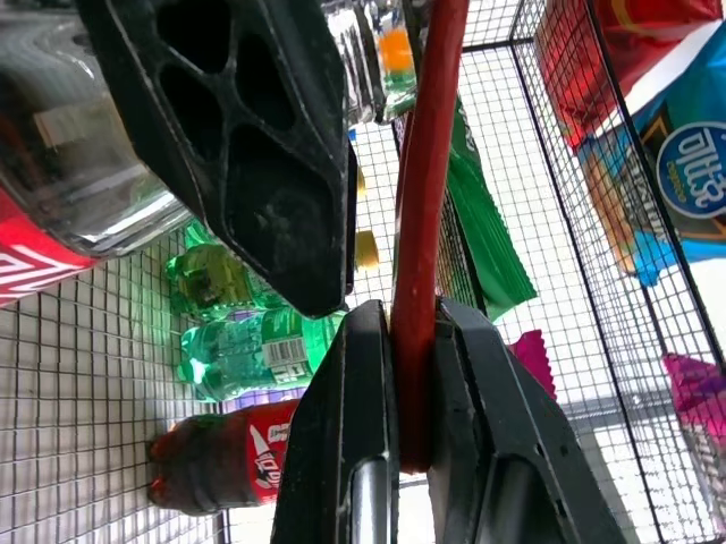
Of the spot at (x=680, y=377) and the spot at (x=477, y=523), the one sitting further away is the spot at (x=680, y=377).
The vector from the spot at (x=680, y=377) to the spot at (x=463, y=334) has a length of 32.6 cm.
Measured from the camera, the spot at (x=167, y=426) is 30.1 cm away.
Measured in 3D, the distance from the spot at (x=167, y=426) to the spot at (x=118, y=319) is 8.4 cm.
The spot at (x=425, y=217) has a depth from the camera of 7.5 cm.
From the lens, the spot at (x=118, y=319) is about 27.0 cm away.
